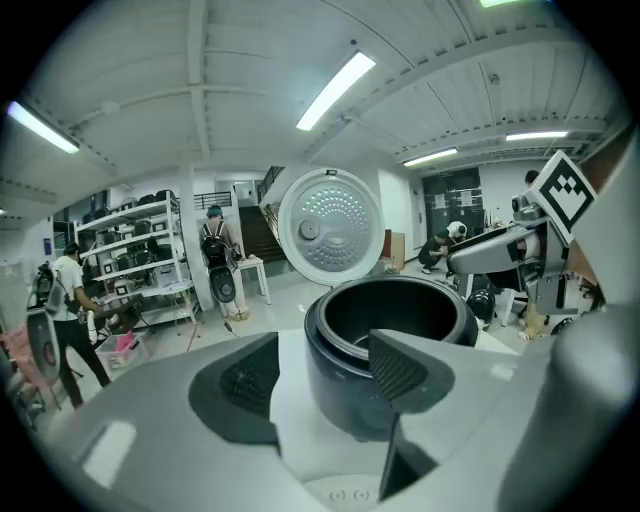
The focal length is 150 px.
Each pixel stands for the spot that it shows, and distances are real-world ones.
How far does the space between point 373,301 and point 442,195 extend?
17.609ft

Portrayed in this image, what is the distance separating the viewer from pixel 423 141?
92.66 inches

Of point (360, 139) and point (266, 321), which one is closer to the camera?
point (266, 321)

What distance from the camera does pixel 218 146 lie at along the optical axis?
79.39 inches

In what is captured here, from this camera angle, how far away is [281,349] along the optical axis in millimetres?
431

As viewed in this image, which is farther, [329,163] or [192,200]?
[329,163]

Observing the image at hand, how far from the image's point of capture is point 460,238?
258.7cm

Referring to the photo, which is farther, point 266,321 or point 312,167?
point 312,167

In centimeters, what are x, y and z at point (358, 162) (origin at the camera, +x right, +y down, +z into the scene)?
(92.1, -234.3, 327.3)

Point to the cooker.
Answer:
[390,321]

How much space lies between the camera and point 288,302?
240.2cm

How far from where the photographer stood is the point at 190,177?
1.950 metres

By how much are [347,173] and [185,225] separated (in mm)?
2914

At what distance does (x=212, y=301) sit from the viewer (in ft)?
7.719

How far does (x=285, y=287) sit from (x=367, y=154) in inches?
138.57

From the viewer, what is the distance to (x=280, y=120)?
70.21 inches

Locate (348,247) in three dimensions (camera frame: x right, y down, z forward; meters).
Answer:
(0.066, -0.026, 0.355)

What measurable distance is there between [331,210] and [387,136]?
10.718ft
